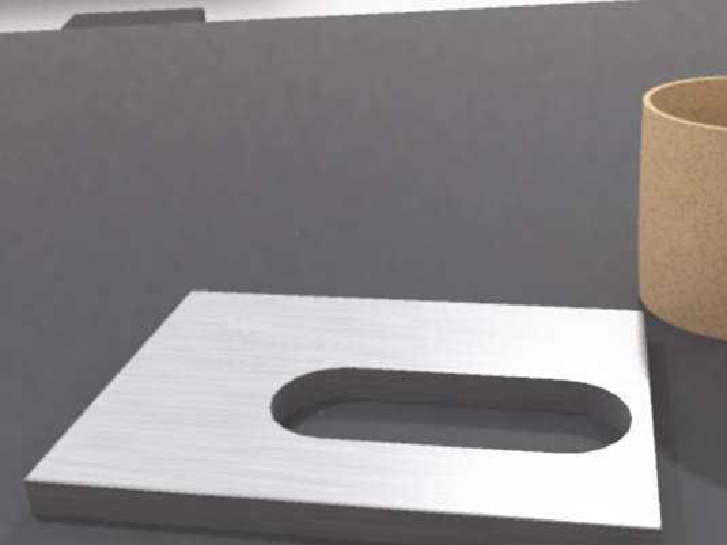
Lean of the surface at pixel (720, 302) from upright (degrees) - 4 deg
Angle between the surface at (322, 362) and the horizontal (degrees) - 1 deg
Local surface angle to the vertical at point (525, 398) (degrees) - 0 deg
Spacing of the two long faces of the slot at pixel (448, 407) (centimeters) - 4 centimeters
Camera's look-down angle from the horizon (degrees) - 24 deg
